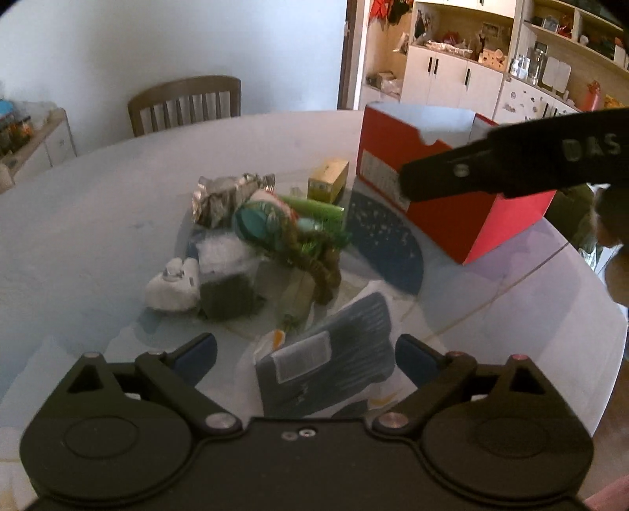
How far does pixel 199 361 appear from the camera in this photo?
0.354 ft

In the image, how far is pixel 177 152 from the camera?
0.448 meters

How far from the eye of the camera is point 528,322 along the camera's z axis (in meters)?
0.237

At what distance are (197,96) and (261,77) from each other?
0.306 metres

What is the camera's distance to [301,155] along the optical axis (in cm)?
43.5

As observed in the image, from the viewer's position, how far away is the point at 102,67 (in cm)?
64.4

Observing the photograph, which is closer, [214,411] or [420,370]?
[214,411]

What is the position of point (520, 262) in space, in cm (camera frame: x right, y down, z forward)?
(25.4, -0.5, 29.3)

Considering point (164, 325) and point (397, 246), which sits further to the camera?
point (397, 246)

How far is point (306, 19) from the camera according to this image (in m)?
0.925

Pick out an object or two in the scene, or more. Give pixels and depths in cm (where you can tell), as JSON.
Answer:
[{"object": "dark blue packet", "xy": [326, 370]}, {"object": "red box", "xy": [452, 212], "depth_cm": 26.1}]

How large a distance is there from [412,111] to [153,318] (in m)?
0.371

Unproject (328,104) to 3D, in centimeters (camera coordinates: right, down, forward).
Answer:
(7.6, -81.5, 131.3)

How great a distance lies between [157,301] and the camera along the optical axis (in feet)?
0.705

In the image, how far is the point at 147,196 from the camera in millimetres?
354

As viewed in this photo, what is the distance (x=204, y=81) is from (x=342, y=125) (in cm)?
70.9

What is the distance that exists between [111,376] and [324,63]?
1.454 metres

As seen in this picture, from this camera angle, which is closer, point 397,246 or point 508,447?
point 508,447
